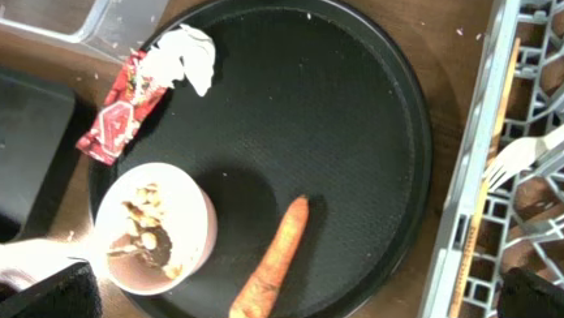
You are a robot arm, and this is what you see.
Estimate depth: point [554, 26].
~358 mm
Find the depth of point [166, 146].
~469 mm
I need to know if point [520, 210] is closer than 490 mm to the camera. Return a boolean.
True
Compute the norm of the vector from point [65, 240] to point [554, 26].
~543 mm
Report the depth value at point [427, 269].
~363 mm
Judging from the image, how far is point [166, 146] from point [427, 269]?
~294 mm
